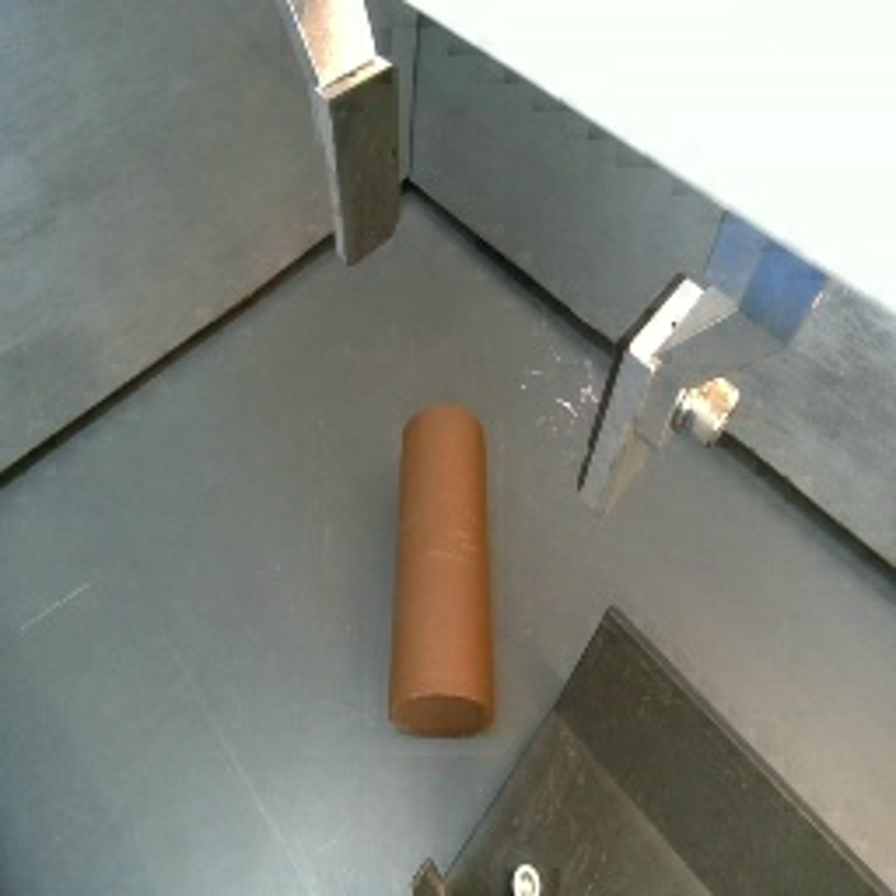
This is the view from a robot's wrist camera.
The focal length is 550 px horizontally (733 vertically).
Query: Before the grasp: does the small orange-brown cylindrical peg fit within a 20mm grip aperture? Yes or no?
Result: no
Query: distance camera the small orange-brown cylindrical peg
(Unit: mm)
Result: 212mm
